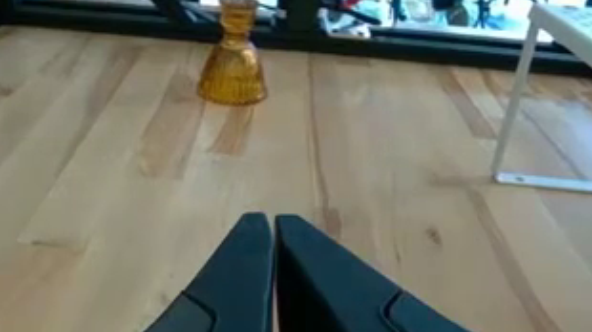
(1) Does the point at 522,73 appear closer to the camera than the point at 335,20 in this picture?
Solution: Yes
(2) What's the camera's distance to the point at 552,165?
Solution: The distance between the lens and the point at 552,165 is 53.6 cm.
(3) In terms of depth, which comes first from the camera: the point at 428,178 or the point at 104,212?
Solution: Checking the point at 428,178 against the point at 104,212, the one with less depth is the point at 104,212.
